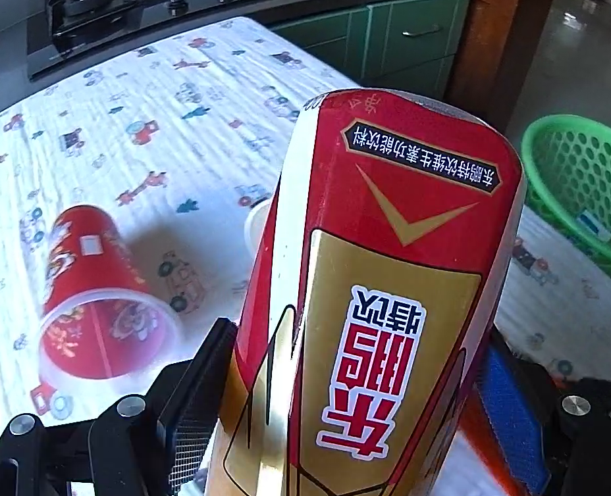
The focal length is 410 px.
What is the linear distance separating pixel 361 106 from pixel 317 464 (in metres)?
0.09

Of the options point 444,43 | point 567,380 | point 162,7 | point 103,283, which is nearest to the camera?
point 103,283

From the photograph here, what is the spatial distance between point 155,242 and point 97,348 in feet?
0.33

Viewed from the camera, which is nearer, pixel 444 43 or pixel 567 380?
pixel 567 380

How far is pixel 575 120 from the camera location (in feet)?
1.50

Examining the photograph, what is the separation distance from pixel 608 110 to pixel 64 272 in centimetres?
278.0

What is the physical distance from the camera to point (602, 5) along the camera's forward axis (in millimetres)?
3500

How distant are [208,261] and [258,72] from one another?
28.4 cm

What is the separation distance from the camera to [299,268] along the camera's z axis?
3.51 inches

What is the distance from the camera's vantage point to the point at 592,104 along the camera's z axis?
6.364 feet

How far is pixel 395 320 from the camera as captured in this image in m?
0.09

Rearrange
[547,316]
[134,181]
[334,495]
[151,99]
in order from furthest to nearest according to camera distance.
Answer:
[151,99] → [134,181] → [547,316] → [334,495]

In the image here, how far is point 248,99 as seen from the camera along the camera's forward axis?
431 millimetres

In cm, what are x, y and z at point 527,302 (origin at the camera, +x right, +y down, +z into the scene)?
(16.8, 4.4, 27.6)

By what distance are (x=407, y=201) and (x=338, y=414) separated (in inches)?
1.96

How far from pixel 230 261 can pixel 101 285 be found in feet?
0.39

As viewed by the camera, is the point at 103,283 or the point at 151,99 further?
the point at 151,99

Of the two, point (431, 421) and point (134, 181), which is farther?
point (134, 181)

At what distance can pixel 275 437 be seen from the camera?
0.09 metres

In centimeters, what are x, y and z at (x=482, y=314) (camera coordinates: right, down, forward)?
(4.2, 1.7, 9.0)

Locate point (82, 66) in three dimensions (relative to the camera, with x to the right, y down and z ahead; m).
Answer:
(-0.360, -0.273, 0.524)

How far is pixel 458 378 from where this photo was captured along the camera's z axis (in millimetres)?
90

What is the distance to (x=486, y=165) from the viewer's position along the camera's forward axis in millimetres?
89
